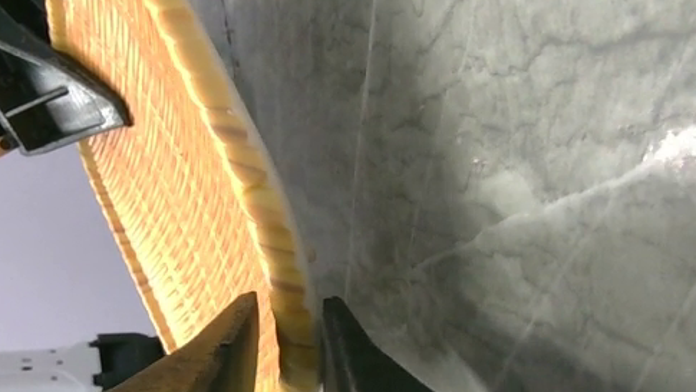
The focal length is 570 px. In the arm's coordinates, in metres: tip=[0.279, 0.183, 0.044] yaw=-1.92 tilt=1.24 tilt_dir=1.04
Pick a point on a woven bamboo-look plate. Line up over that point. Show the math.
Woven bamboo-look plate: pixel (187, 188)
Going straight down, the gripper lands at: (402, 277)
Error right in the image ~ -0.085 m
Error up in the image ~ -0.015 m, after correcting for the viewing angle (in raw pixels, the point is above the landing spot)
Image right, in the arm's axes = (cos(yaw), sin(yaw)) = (cos(-1.92), sin(-1.92)) = (-0.342, -0.940)
Image up, in the arm's axes = (-sin(yaw), cos(yaw)) = (0.940, -0.342)
Move = error right * image right + error up * image up = -0.085 * (-0.342, -0.940) + (-0.015) * (0.940, -0.342) = (0.015, 0.085) m
Goal = tip + move = (0.279, 0.183) + (0.015, 0.085) = (0.294, 0.268) m
Length of the move = sqrt(0.015**2 + 0.085**2) = 0.086 m
Lined up already (within 0.02 m)? 0.086 >= 0.02, so no
